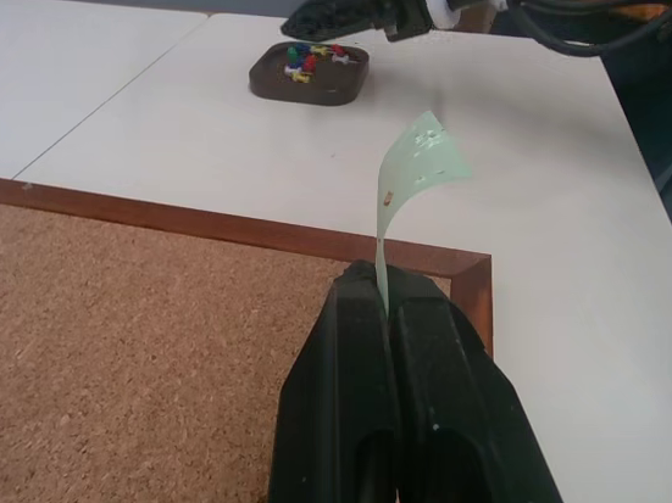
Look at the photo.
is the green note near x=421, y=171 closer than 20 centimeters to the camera Yes
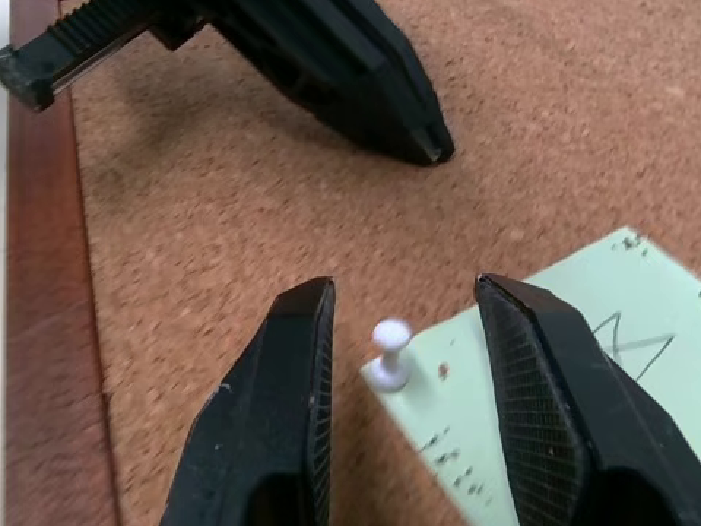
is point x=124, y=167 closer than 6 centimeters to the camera No
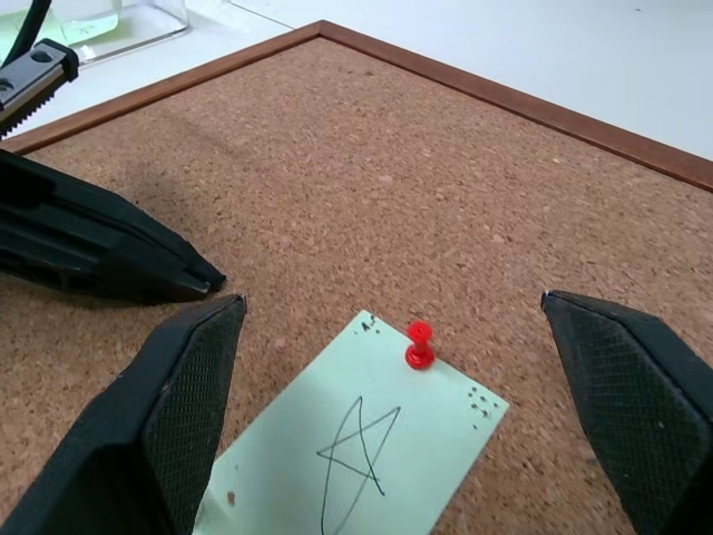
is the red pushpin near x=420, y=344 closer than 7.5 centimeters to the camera No
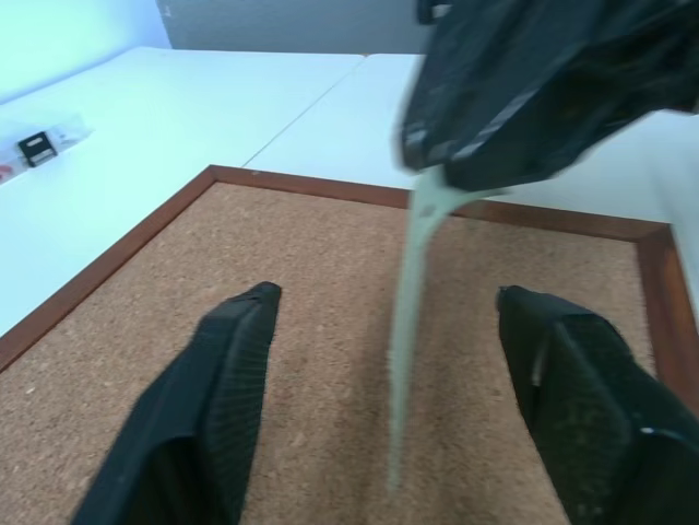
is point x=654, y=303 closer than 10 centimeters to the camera No
